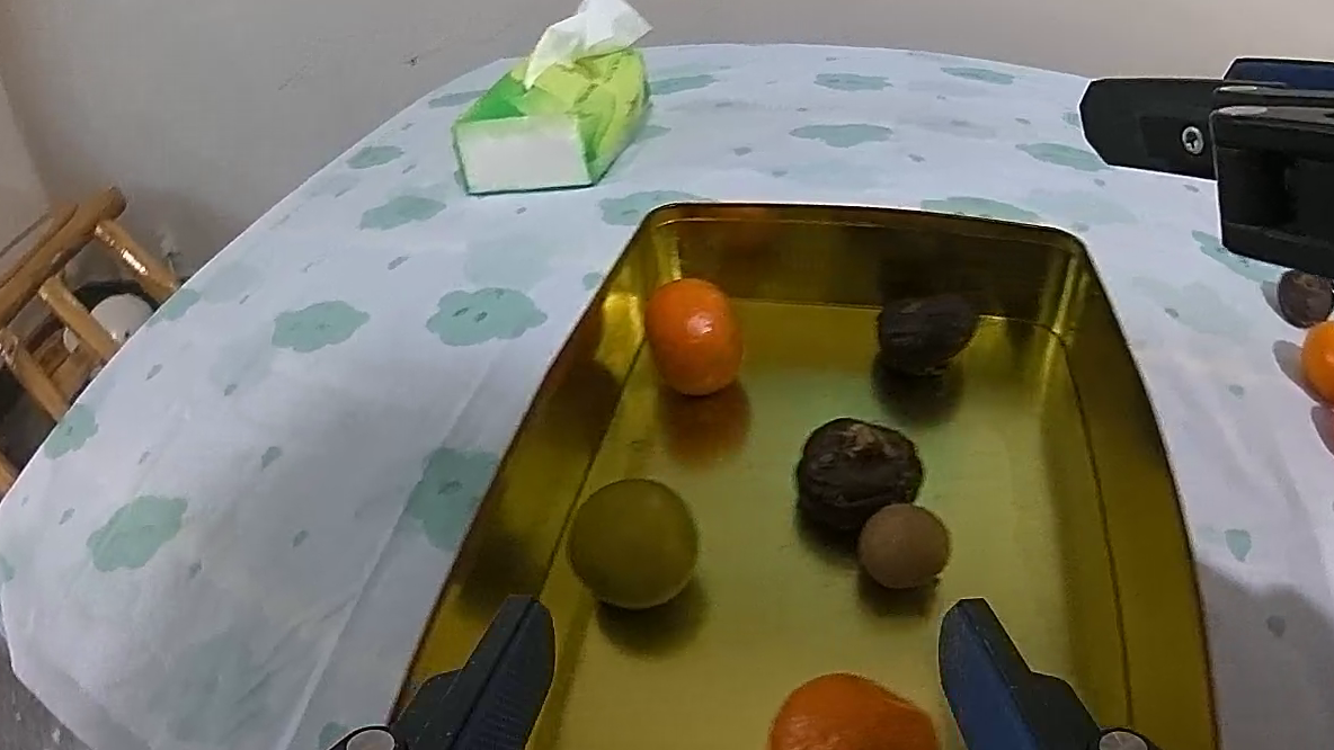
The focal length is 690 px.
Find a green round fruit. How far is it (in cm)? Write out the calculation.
Position in the image: (634, 544)
Opposite edges: (595, 491), (675, 597)
Apparent span = sqrt((675 - 595)^2 + (597 - 491)^2) = 133 px
Real span: about 3.6 cm
Depth = focal length * real span / apparent span = 690 * 3.6 / 133 = 18.7 cm
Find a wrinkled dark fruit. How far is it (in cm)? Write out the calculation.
Position in the image: (860, 480)
Opposite edges: (798, 511), (905, 436)
Apparent span = sqrt((905 - 798)^2 + (511 - 436)^2) = 131 px
Real span: about 4.0 cm
Depth = focal length * real span / apparent span = 690 * 4.0 / 131 = 21.1 cm
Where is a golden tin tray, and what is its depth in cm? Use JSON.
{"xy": [1147, 452], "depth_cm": 17.3}
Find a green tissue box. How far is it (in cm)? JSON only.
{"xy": [561, 125], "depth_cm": 37.8}
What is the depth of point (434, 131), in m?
0.528
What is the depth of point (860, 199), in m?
0.369
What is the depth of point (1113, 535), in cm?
19.6
